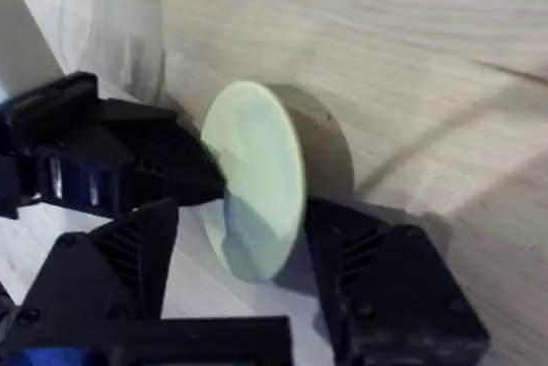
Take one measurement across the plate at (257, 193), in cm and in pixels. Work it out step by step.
Real span ≈ 11.0 cm
Opposite edges: (251, 282), (256, 82)
Span in the image = √((256 − 251)² + (282 − 82)²) = 200 px
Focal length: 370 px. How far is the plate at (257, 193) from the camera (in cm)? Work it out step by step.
Distance from the camera = focal length × real span ÷ span in the image = 370 × 11.0 ÷ 200 = 20.4 cm
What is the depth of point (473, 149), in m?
0.16
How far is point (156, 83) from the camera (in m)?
0.29
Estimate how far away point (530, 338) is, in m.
0.15
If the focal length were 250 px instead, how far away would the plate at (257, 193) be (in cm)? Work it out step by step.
Distance from the camera = focal length × real span ÷ span in the image = 250 × 11.0 ÷ 200 = 13.8 cm
